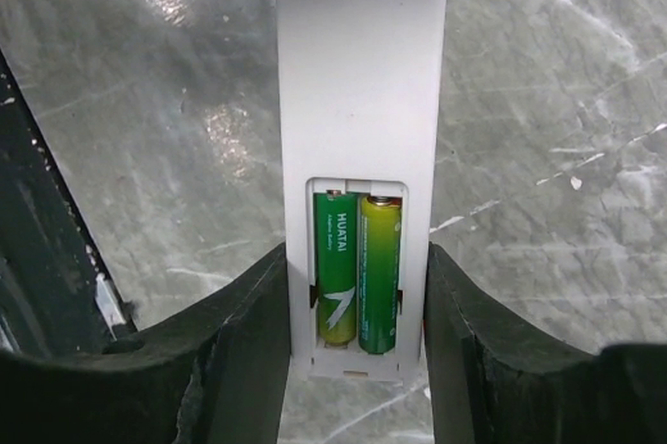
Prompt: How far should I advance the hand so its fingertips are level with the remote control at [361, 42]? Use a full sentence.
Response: The axial distance from the jaws to the remote control at [361, 42] is 1.0 cm.

